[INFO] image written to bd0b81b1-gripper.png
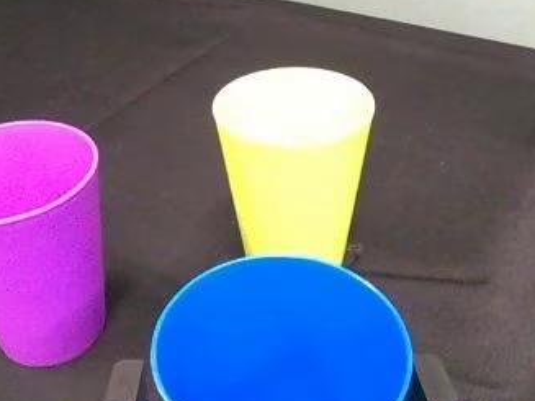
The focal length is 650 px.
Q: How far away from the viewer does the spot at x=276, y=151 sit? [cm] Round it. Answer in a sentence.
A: That's 23cm.
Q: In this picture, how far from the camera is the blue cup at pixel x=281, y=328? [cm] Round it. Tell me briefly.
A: Roughly 19cm.
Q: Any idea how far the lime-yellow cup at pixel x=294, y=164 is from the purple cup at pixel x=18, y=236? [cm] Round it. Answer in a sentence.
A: That's roughly 10cm.
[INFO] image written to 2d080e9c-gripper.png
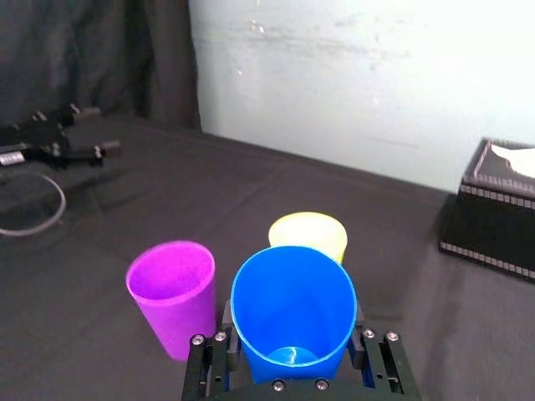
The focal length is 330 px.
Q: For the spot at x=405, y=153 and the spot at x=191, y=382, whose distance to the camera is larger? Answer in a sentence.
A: The spot at x=405, y=153 lies farther out.
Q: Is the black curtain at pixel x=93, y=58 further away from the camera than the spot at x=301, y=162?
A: yep
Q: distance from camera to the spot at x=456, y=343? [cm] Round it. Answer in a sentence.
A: I'd estimate 27cm.
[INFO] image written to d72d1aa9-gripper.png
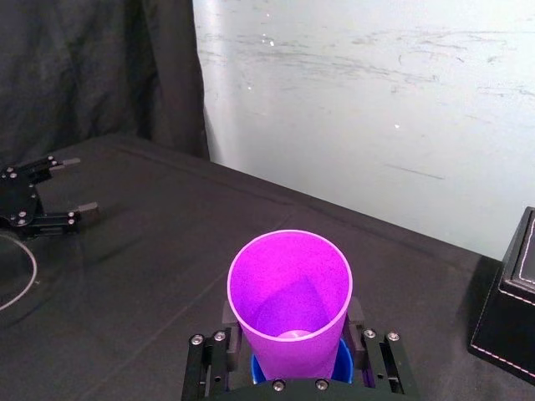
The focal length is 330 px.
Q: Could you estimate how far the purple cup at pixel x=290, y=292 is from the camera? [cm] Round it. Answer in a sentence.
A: The purple cup at pixel x=290, y=292 sits about 19cm away.
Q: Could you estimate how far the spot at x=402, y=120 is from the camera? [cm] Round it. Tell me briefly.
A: Looks like 65cm.
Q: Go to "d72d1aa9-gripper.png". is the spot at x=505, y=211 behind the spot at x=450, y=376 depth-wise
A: yep
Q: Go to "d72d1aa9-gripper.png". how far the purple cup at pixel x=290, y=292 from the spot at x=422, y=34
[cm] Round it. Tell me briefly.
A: Roughly 56cm.
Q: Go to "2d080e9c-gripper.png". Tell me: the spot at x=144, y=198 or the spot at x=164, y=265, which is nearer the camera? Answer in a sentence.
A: It looks like the spot at x=164, y=265 is nearer.
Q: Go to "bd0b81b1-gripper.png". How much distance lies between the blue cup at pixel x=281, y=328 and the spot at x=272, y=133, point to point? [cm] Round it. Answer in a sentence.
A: My estimate is 11cm.
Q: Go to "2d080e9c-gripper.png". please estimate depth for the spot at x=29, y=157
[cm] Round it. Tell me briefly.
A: Around 37cm.
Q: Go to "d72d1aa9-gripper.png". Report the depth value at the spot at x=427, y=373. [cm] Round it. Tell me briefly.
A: Maybe 29cm.
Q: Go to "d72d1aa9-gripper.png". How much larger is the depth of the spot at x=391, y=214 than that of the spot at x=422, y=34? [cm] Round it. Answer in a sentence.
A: My estimate is 21cm.
